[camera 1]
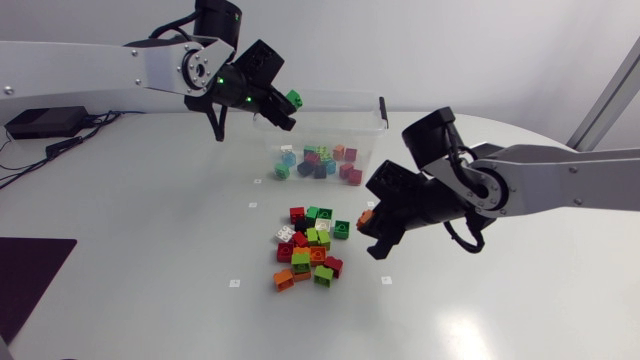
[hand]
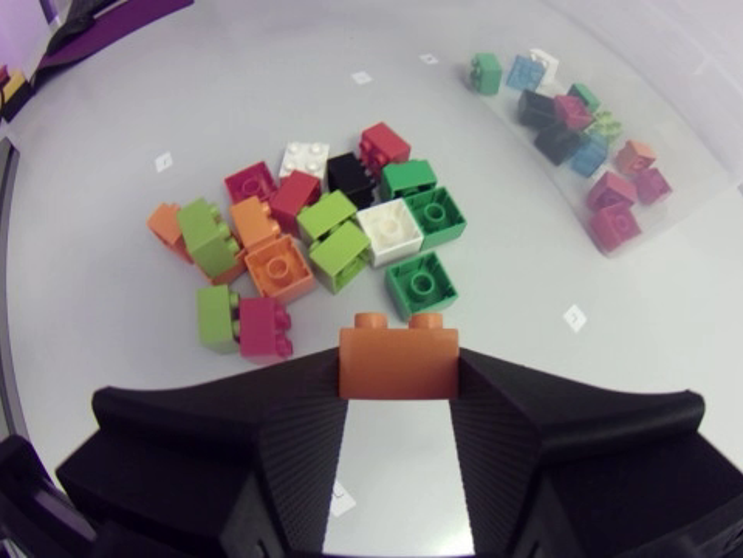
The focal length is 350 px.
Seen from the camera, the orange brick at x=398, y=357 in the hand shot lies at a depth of 3 in.
